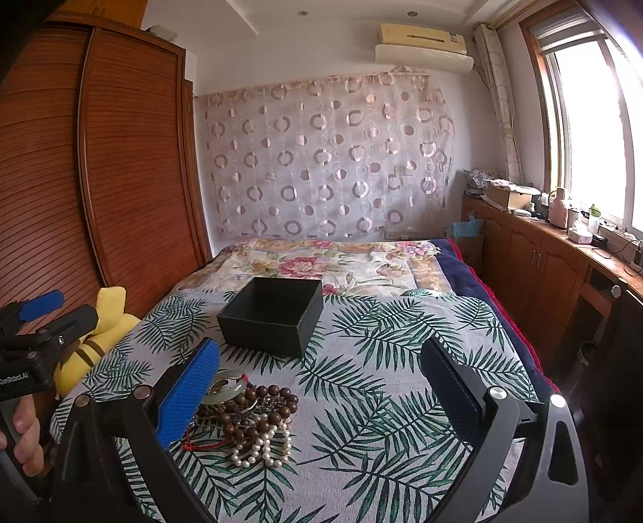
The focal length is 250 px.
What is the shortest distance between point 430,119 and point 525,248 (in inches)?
53.20

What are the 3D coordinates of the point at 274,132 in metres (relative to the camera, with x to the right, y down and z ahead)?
(-0.405, -1.219, 1.919)

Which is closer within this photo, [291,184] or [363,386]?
[363,386]

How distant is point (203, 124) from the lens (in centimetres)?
190.6

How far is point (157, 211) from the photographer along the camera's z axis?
1032 millimetres

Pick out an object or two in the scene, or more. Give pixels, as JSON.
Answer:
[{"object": "white pearl strand", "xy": [265, 447]}]

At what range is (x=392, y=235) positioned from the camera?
2193mm

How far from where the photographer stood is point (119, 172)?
0.738 metres

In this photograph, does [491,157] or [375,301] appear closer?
[375,301]

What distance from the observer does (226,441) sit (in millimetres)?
204

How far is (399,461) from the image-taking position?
0.579 feet

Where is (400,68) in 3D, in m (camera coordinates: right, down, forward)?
(0.696, -1.775, 1.543)

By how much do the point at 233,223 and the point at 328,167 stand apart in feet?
3.498

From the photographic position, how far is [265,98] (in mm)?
1788

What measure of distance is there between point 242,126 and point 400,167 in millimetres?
1459

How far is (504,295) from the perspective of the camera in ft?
4.422

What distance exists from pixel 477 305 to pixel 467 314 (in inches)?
1.60

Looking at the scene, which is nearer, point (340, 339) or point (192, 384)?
point (192, 384)
